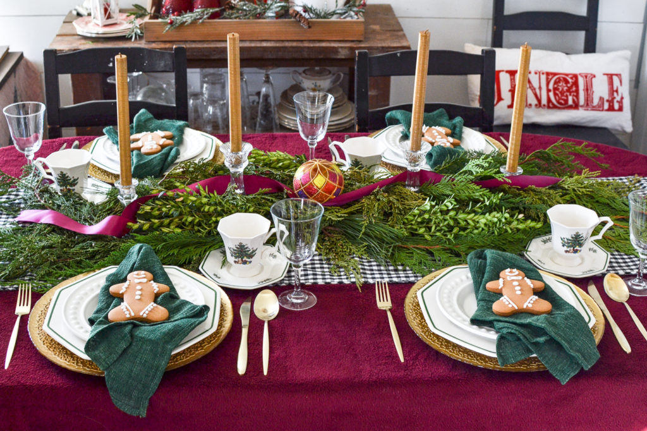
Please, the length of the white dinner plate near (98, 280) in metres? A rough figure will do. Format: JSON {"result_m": 0.3}
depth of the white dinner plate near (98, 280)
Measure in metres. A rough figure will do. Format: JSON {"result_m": 1.7}
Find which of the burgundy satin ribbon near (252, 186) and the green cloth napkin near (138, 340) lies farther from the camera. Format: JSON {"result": "burgundy satin ribbon"}
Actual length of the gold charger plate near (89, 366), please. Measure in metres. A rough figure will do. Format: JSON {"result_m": 0.3}
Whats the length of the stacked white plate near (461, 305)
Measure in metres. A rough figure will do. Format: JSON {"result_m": 0.3}
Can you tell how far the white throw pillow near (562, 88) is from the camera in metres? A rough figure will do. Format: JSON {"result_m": 3.4}
